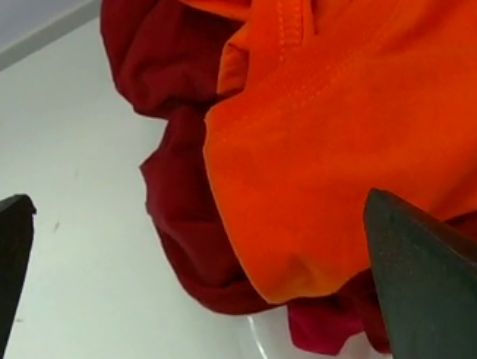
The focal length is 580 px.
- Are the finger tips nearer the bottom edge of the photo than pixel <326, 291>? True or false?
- False
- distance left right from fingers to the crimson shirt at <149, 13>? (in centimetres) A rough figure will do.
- Left 3 centimetres
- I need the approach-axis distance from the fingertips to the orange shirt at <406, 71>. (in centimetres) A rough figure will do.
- Approx. 8 centimetres
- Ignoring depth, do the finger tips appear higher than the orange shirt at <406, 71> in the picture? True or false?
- False
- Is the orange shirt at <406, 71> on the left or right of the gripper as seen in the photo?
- Right
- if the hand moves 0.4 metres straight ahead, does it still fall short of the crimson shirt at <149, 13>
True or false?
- False
